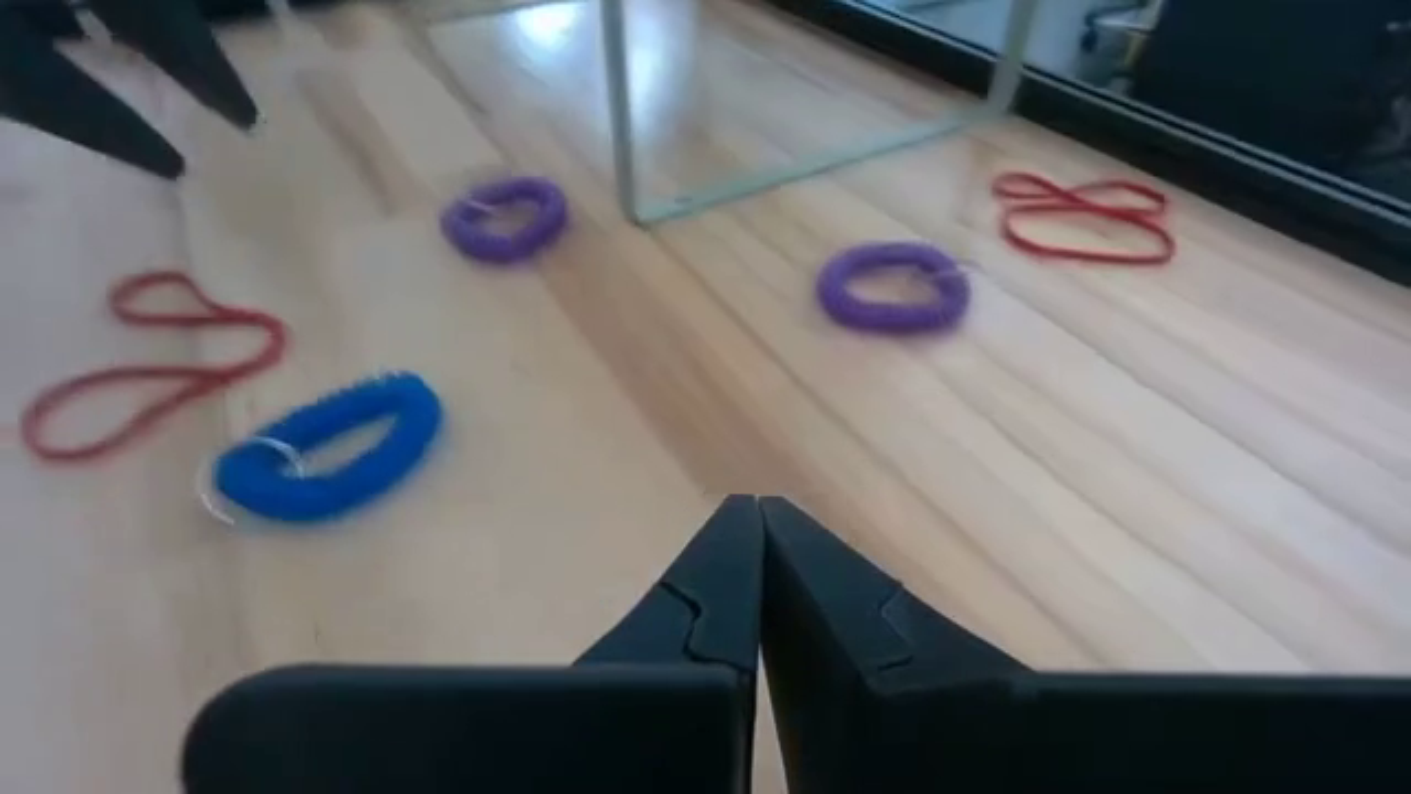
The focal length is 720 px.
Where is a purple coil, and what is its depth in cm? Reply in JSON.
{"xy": [889, 318], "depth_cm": 24.1}
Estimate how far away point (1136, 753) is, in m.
0.03
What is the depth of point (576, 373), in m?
0.23
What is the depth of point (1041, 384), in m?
0.23
